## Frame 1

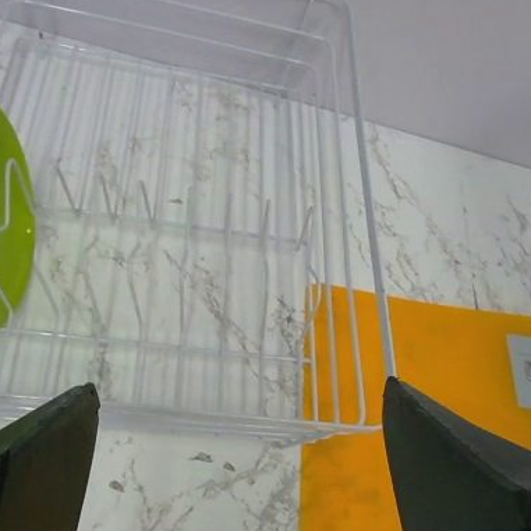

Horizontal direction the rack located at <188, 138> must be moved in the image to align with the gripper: right.
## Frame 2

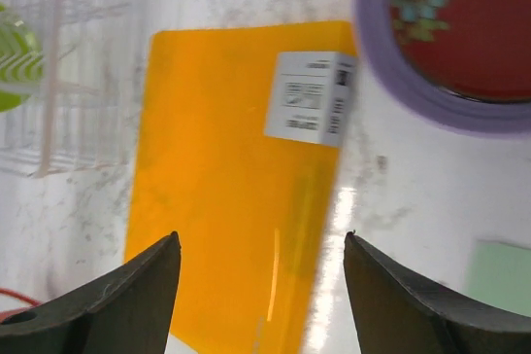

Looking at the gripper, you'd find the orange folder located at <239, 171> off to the left in this shot.
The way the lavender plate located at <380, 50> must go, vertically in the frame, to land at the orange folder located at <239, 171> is down.
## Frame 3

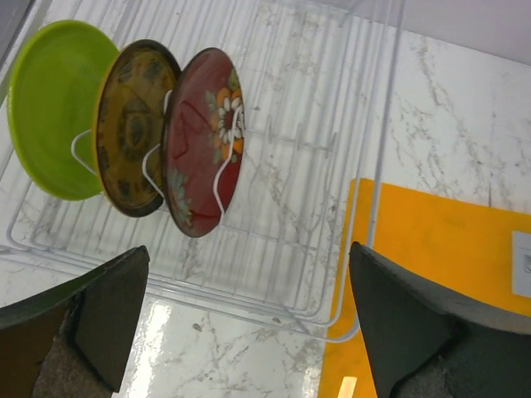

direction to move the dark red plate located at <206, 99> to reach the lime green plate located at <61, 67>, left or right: left
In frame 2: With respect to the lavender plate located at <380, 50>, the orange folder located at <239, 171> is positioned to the left in the frame.
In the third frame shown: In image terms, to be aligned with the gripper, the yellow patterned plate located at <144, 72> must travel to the right.
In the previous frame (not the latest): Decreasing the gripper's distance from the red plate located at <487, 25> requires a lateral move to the right.
